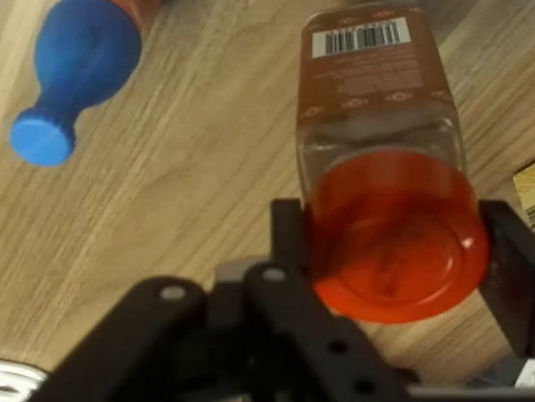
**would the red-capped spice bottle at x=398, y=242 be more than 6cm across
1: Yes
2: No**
2

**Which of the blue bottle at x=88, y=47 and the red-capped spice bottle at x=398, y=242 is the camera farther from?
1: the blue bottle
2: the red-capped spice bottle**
1

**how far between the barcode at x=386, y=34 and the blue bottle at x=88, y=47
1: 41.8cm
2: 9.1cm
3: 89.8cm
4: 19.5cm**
2

